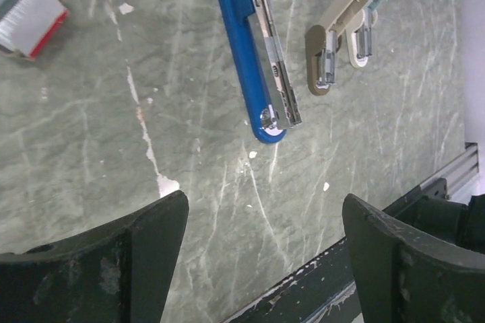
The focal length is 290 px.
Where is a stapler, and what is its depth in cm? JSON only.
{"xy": [269, 94], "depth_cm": 24.7}
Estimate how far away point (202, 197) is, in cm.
23.5
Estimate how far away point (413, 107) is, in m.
0.445
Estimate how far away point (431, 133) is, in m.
0.489
